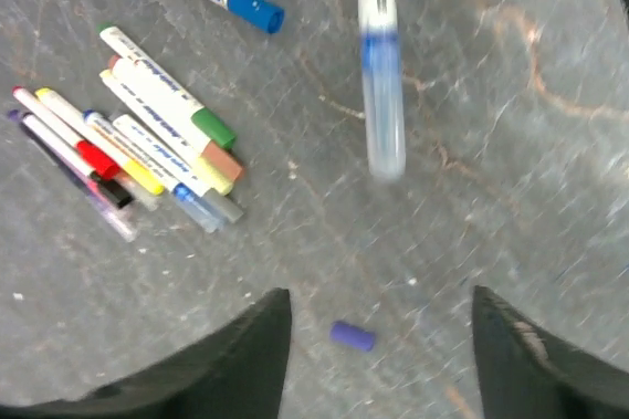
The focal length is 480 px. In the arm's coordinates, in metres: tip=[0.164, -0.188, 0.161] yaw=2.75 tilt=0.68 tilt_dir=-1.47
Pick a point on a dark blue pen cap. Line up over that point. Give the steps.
Dark blue pen cap: pixel (247, 4)
Going straight down, the gripper lands at: (471, 199)
Gap right in the image ~ -0.135 m
Gap up in the image ~ 0.112 m
Image right, in the arm's axes = (cos(yaw), sin(yaw)) = (cos(2.75), sin(2.75)) = (-0.924, 0.382)
Image up, in the arm's axes = (-sin(yaw), cos(yaw)) = (-0.382, -0.924)
Move = gap right * image right + gap up * image up = -0.135 * (-0.924, 0.382) + 0.112 * (-0.382, -0.924) = (0.082, -0.155) m
Target = tip + move = (0.164, -0.188) + (0.082, -0.155) = (0.246, -0.343) m
Length of the move = sqrt(0.082**2 + (-0.155)**2) = 0.175 m
Lined up to begin with (within 0.02 m)? 0.175 >= 0.02, so no
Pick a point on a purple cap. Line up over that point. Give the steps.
Purple cap: pixel (348, 333)
Going straight down, the gripper lands at: (471, 199)
Gap right in the image ~ -0.081 m
Gap up in the image ~ -0.100 m
Image right, in the arm's axes = (cos(yaw), sin(yaw)) = (cos(2.75), sin(2.75)) = (-0.924, 0.382)
Image up, in the arm's axes = (-sin(yaw), cos(yaw)) = (-0.382, -0.924)
Move = gap right * image right + gap up * image up = -0.081 * (-0.924, 0.382) + (-0.100) * (-0.382, -0.924) = (0.113, 0.061) m
Target = tip + move = (0.164, -0.188) + (0.113, 0.061) = (0.277, -0.127) m
Length of the move = sqrt(0.113**2 + 0.061**2) = 0.128 m
Lined up to begin with (within 0.02 m)? 0.128 >= 0.02, so no
